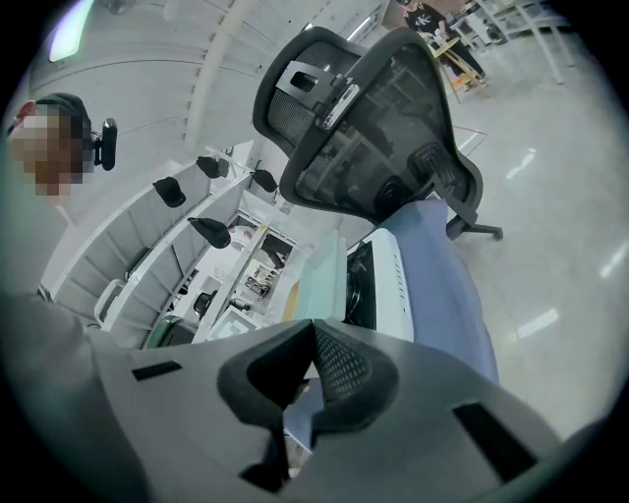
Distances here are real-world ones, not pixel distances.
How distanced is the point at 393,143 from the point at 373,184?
0.134 m

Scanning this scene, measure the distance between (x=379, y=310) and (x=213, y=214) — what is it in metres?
1.268

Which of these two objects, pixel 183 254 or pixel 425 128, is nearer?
pixel 425 128

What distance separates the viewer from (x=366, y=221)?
100.1 centimetres

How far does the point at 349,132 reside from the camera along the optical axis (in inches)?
10.11

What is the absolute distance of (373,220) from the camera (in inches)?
21.80

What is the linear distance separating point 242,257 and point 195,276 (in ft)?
14.985

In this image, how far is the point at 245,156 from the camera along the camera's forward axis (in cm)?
350.2

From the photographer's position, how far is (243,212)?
67.48 inches

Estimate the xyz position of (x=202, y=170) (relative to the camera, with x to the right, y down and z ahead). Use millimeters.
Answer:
(-901, -625, 938)

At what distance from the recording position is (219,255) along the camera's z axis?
3874 mm

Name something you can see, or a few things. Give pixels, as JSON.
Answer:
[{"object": "pan", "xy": [319, 276]}]

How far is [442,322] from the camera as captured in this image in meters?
0.172

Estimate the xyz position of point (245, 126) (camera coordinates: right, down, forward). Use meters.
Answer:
(-1.611, -2.804, 2.640)

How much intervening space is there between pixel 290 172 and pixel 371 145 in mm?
202

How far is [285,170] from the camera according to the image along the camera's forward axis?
1.046 feet

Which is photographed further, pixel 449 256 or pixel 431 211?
pixel 431 211

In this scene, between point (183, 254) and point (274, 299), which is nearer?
point (183, 254)
